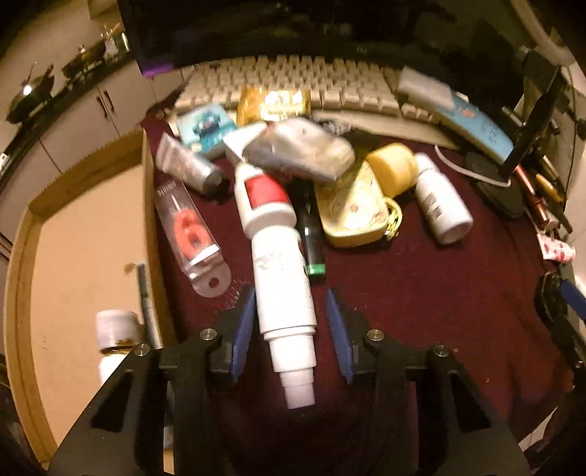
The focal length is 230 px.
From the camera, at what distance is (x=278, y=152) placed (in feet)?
0.431

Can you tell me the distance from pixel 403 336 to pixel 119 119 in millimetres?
1307

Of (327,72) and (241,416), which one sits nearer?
(241,416)

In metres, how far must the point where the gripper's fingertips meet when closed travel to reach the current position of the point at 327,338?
0.033

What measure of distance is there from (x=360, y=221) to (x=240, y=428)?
14.7 cm

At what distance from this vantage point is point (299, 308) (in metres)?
0.105

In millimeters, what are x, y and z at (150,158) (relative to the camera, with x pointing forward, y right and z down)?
(177, -134, -78)

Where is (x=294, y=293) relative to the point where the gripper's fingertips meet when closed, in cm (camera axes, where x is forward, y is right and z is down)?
(-2.2, 0.2, -0.8)

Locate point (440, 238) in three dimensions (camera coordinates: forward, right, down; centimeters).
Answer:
(14.2, 11.1, -0.1)

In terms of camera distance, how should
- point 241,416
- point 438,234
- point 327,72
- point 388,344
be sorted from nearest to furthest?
1. point 388,344
2. point 241,416
3. point 438,234
4. point 327,72

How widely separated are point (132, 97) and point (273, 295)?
133.0 centimetres

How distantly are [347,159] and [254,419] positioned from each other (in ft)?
0.539

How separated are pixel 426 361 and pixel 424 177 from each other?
144mm

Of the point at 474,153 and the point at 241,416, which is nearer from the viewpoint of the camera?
the point at 241,416

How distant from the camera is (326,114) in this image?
0.230 meters

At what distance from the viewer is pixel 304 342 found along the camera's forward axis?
0.099 metres

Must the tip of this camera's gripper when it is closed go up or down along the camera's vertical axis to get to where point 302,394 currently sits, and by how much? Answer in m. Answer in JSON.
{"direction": "down", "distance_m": 0.039}

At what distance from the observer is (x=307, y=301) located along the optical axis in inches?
4.31

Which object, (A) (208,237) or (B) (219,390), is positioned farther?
(A) (208,237)

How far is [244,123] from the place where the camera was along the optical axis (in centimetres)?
20.0

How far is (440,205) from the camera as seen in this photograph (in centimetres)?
13.9

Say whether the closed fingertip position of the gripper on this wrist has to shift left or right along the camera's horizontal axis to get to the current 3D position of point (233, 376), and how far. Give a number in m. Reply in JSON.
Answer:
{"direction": "left", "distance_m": 0.019}

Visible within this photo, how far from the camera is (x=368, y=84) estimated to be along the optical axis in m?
0.234

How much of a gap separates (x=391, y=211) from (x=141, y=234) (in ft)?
0.639

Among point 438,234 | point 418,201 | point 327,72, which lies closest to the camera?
point 438,234

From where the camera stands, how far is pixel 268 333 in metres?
0.101

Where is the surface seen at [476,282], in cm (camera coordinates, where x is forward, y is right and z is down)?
(13.4, 15.0, 3.4)
